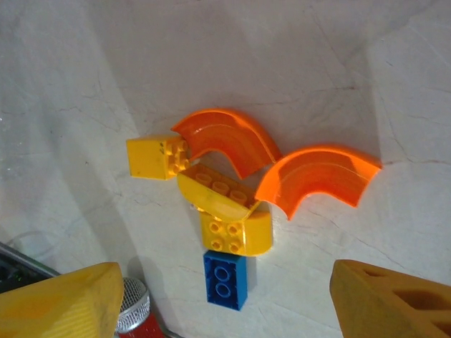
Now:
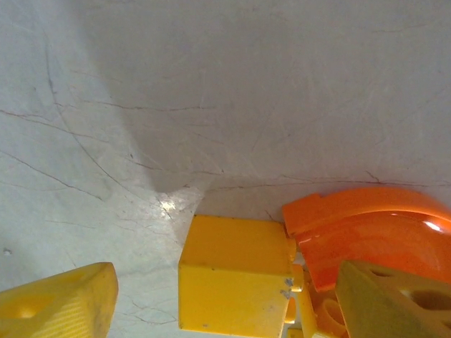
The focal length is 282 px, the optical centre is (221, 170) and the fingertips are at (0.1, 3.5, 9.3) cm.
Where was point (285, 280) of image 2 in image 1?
[160, 143]
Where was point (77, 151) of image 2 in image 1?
[108, 109]
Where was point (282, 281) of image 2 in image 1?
[159, 144]
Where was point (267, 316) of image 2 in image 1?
[158, 165]
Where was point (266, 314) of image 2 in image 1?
[158, 163]
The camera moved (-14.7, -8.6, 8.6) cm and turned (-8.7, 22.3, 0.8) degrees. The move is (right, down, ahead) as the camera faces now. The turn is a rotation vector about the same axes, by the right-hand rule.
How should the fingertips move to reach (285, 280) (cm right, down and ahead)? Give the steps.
Same point in image 1: (160, 143)
Lens distortion: small
Corrected for the turn = (160, 143) rotated by (8.7, -22.3, -0.8) degrees = (22, 91)
Shift in x = 22 - 285 = -263 px
Pixels from centre = 22 - 221 = -199 px
Depth = (focal length × move right - pixels from centre × move ahead) / shift = (282 × (-14.7) - (-199) × 8.6) / (-263) = (-4145.4 - (-1711.4)) / (-263) = -2434 / (-263) = 9.3 cm
Right of the camera = (x - centre x) × depth / focal length = (285 - 221) × 9.3 / 282 = 2.1 cm
Down from the camera = (y - centre y) × depth / focal length = (280 - 170) × 9.3 / 282 = 3.6 cm
From the fingertips = (right, down, depth) - fingertips = (2.1, 3.6, 9.3) - (0.1, 3.5, 9.3) = (2.0, 0.1, 0.0) cm
Would the fingertips close on that exact spot? yes
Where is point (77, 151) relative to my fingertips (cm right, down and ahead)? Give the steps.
Same point in image 1: (108, 109)
Lens distortion: small
Corrected for the turn = (108, 109) rotated by (8.7, -22.3, -0.8) degrees = (-67, 38)
Shift in x = -67 - 77 = -144 px
Pixels from centre = -67 - 221 = -288 px
Depth = (focal length × move right - pixels from centre × move ahead) / shift = (282 × (-14.7) - (-288) × 8.6) / (-144) = (-4145.4 - (-2476.8)) / (-144) = -1668.6 / (-144) = 11.6 cm
Right of the camera = (x - centre x) × depth / focal length = (77 - 221) × 11.6 / 282 = -5.9 cm
Down from the camera = (y - centre y) × depth / focal length = (151 - 170) × 11.6 / 282 = -0.8 cm
From the fingertips = (right, down, depth) - fingertips = (-5.9, -0.8, 11.6) - (0.1, 3.5, 9.3) = (-6.0, -4.3, 2.3) cm
Would the fingertips close on that exact spot? no
